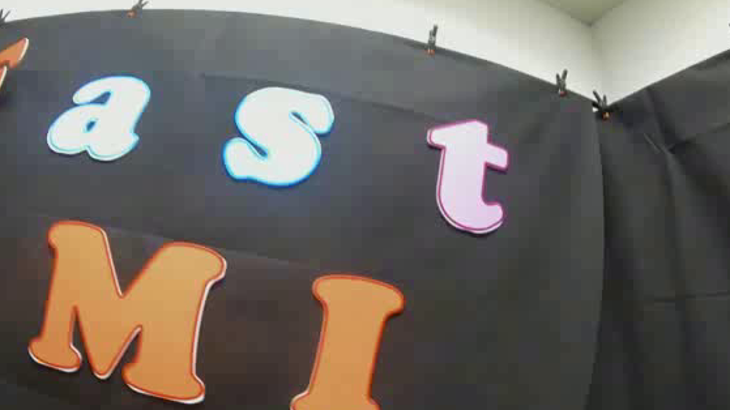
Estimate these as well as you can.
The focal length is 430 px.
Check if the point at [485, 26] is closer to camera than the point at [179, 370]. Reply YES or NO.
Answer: NO
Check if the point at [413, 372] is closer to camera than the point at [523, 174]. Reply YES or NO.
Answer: YES
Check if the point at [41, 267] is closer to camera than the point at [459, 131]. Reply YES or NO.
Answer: YES
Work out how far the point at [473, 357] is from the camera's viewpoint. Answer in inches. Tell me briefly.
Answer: Looks like 28.5 inches.
